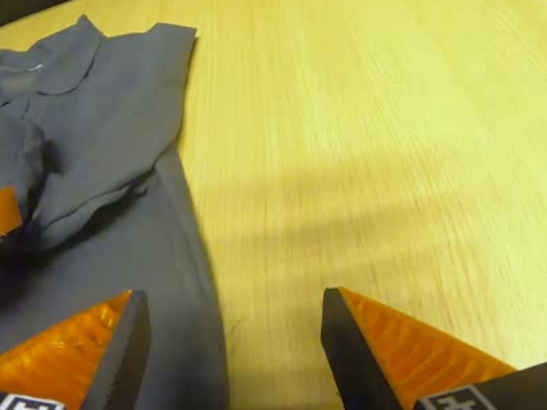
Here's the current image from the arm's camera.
(1) If I'm looking through this camera, how far away is the table at 459,158, in millimetres? No need to be exact. Don't use digits.
Solution: two hundred sixty millimetres
(2) Roughly how far is the table at 459,158 from the spot at pixel 7,104 in the actual scene, in millimetres? No need to be exact. Don't use digits.
Solution: four hundred eighty-eight millimetres
(3) Which is nearer to us in this shot, the spot at pixel 474,249 or the spot at pixel 246,191?
Solution: the spot at pixel 474,249
(4) Please compare the spot at pixel 296,234 and the spot at pixel 7,104 and say which is nearer to the camera.
Solution: the spot at pixel 296,234
